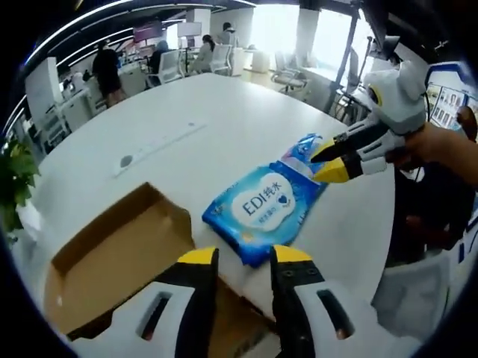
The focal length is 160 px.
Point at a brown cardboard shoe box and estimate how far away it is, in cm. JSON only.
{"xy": [140, 236], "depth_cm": 19.6}
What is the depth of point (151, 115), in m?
0.46
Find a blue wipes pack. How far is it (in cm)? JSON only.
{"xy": [259, 214], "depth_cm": 21.8}
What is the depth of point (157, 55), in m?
1.50
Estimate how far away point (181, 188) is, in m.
0.28
